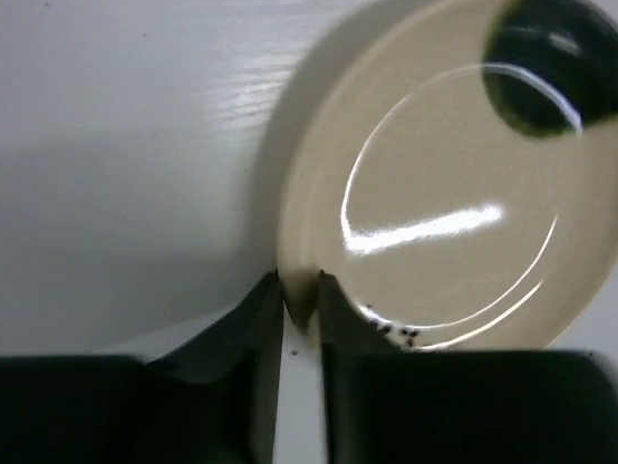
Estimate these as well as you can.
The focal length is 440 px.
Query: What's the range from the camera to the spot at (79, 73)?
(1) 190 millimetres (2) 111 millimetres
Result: 2
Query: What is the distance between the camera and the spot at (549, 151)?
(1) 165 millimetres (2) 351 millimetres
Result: 1
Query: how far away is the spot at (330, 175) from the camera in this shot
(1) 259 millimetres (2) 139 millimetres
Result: 2
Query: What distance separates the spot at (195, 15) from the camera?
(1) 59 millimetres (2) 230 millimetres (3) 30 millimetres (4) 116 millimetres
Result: 4
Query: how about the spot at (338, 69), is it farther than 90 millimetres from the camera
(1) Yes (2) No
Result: 1
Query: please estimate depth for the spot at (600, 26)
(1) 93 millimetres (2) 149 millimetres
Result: 2
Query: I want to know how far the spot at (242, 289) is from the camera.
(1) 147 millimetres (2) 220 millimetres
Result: 1
